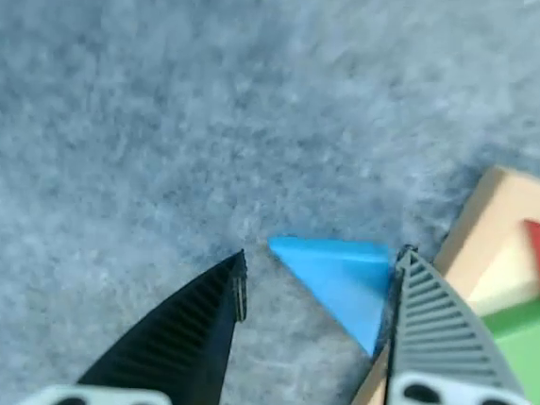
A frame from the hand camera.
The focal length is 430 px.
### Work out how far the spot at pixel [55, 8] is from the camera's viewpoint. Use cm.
Maybe 10 cm.

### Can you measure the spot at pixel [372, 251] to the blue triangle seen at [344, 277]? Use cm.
That's roughly 1 cm.

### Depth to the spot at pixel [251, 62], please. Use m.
Around 0.10 m.

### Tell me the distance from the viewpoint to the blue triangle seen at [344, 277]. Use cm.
11 cm from the camera.

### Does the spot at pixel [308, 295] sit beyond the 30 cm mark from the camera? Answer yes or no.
no

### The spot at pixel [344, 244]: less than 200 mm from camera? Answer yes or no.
yes

